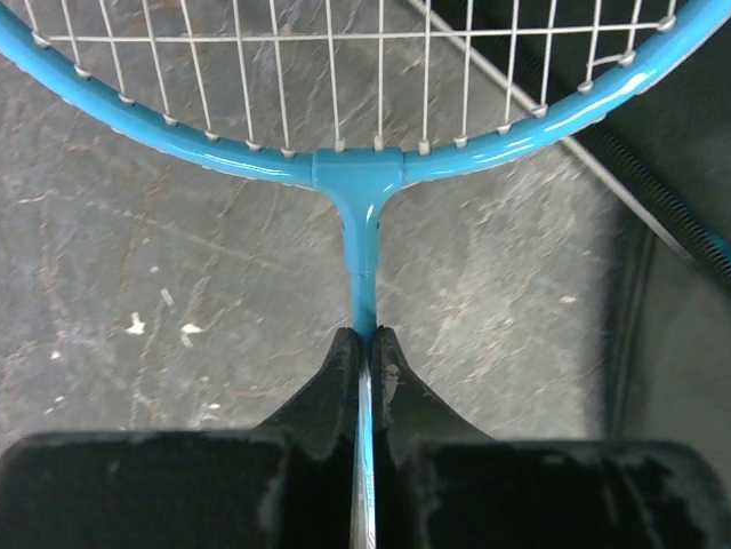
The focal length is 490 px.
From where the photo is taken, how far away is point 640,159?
0.507ft

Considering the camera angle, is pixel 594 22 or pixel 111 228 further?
pixel 111 228

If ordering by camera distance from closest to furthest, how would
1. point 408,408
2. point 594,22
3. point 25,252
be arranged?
point 408,408 < point 594,22 < point 25,252

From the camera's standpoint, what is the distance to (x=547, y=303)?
0.646 feet

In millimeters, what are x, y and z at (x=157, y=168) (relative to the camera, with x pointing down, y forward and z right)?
(-40, 188, -79)

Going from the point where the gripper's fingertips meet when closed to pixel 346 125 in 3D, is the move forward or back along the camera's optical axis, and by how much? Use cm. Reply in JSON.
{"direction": "forward", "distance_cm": 2.6}

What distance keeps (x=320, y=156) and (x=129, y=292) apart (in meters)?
0.139

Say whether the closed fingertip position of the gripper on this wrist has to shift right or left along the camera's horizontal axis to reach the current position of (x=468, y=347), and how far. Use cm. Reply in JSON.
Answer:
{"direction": "right", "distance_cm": 4.3}

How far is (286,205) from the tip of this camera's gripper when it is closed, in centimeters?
6.8

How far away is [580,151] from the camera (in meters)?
0.164

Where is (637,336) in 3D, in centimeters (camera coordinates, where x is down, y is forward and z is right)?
(2.5, 19.7, 11.0)

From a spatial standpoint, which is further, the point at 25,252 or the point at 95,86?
the point at 25,252

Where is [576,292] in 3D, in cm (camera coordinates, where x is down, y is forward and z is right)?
(0.7, 19.4, 8.3)

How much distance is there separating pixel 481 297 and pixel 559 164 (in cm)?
5.9

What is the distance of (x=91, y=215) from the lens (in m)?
0.198

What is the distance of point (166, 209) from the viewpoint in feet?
0.638

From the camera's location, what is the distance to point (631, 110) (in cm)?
15.0

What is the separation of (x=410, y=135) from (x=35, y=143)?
141mm

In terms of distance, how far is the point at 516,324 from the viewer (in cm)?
20.2

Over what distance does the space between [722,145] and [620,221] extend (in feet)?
0.138

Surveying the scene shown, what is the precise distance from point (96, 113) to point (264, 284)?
0.107 m

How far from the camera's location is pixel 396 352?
0.117 meters

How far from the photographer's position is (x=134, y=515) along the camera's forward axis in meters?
0.031

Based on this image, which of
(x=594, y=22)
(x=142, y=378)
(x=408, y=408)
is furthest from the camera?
(x=142, y=378)

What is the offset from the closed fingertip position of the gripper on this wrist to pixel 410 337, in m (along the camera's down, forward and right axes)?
(0.008, 0.060, 0.018)

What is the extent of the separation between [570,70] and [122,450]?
165 mm
